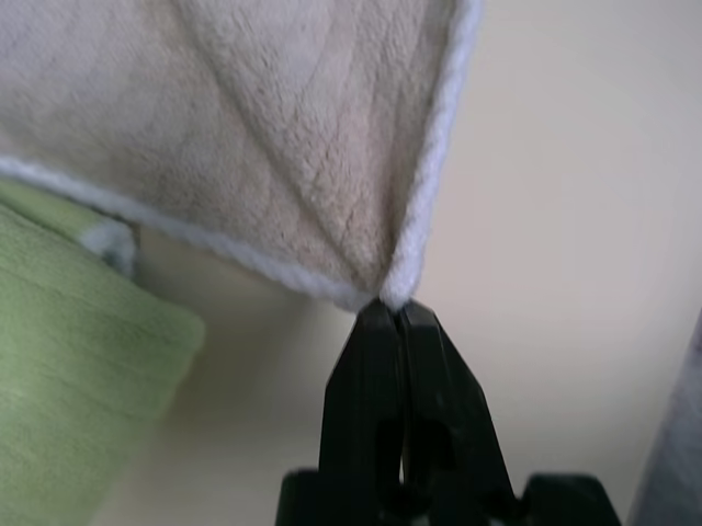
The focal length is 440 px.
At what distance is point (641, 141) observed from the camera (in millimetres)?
201

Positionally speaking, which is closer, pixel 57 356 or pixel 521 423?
pixel 57 356

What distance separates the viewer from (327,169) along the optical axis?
132mm

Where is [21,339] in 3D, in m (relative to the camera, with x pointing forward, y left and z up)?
(0.130, 0.100, -0.022)

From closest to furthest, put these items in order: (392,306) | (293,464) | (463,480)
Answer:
(463,480)
(392,306)
(293,464)

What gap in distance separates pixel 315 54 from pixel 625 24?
6.11 inches

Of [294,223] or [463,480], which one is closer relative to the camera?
[463,480]

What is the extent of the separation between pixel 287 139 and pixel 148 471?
0.14 metres

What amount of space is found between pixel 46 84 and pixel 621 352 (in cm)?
25.7

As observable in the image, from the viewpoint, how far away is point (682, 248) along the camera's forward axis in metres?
0.21

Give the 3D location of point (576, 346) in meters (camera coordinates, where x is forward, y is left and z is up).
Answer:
(0.204, -0.107, -0.038)

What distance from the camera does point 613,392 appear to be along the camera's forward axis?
0.21m

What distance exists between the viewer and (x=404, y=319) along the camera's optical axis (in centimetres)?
9.9

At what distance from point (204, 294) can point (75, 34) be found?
0.317 ft

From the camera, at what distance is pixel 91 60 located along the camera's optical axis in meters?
0.13

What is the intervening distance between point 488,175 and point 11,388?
0.626 feet

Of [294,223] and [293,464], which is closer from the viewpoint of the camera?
[294,223]

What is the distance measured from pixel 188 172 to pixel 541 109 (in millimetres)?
153

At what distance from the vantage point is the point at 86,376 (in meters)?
0.14

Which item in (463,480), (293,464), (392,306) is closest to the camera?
(463,480)

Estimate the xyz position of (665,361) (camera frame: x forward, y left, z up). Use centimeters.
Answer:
(21.3, -15.6, -4.7)

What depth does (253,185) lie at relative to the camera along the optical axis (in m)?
0.14

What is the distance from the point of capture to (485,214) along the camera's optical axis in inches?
7.56
